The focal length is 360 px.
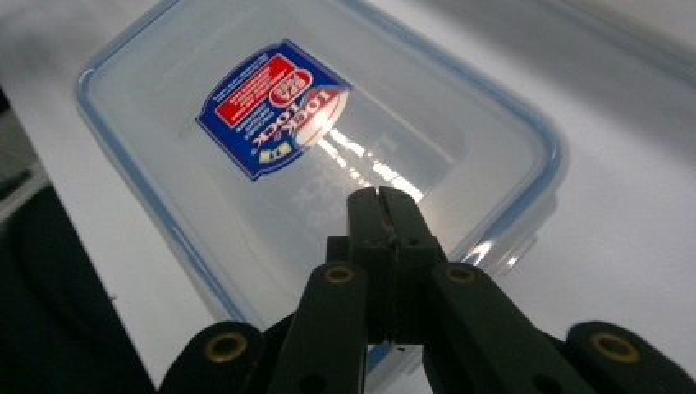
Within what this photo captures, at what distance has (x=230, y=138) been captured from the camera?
0.138 metres

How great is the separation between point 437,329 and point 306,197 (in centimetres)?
7.2

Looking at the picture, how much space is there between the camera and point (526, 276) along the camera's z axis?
0.170 meters

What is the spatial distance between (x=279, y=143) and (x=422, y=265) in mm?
77

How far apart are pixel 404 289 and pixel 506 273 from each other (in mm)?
116

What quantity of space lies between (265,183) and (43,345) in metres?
0.265

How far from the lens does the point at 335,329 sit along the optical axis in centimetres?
5.6

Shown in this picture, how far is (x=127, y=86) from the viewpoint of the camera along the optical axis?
16.3 centimetres

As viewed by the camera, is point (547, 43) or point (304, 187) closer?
point (304, 187)

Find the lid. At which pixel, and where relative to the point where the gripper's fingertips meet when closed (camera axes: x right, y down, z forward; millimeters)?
[270, 164], offset (-37, -18, 19)

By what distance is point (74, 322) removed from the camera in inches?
10.61

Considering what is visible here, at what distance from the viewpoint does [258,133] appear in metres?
0.135

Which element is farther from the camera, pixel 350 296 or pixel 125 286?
pixel 125 286

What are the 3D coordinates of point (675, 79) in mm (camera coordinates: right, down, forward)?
(174, -62, 188)

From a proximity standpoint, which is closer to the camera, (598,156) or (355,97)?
(355,97)

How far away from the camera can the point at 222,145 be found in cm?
13.8

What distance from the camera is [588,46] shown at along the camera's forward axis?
205 millimetres

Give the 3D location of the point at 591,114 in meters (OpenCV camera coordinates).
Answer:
(0.132, -0.045, 0.191)
